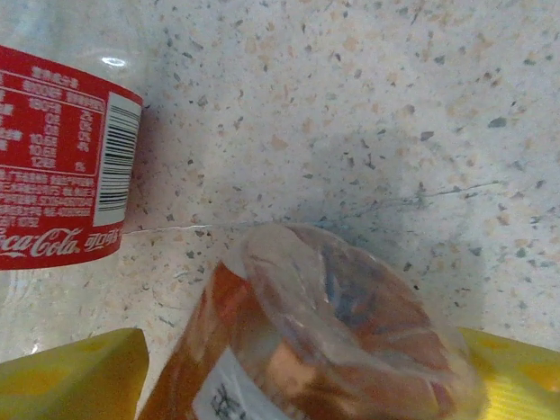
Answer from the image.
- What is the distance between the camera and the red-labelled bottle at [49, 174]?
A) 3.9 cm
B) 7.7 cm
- B)
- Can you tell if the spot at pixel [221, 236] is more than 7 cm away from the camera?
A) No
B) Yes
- B)
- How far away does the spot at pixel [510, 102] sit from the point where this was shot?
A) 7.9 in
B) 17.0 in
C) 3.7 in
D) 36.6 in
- C)
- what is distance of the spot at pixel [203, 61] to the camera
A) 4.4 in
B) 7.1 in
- A)
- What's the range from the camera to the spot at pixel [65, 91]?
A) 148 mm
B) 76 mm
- B)
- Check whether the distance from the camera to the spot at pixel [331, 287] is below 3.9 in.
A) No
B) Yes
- B)
